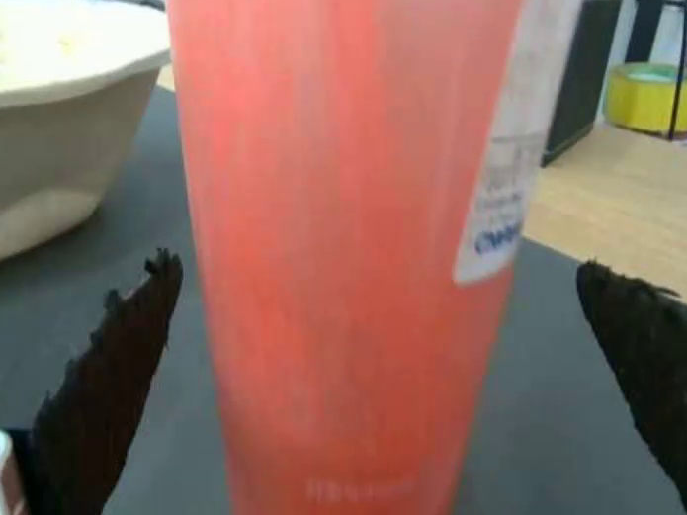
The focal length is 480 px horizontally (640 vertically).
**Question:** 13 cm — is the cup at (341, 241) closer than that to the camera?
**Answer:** Yes.

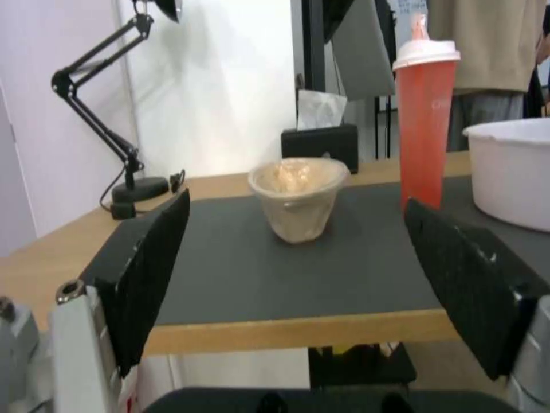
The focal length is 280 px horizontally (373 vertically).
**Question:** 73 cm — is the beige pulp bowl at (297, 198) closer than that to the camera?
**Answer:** Yes.

